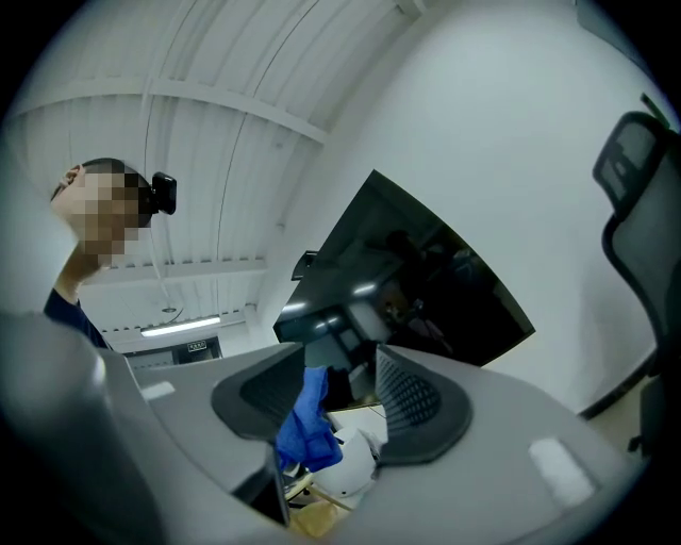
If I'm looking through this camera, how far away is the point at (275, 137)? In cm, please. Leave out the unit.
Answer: 113.5
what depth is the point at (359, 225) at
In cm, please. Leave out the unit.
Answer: 57.9
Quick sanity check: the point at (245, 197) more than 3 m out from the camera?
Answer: No.
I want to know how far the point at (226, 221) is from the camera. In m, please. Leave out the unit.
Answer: 1.491
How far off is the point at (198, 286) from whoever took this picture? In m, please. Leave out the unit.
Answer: 1.889
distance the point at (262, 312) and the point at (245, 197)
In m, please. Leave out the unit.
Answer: 2.060
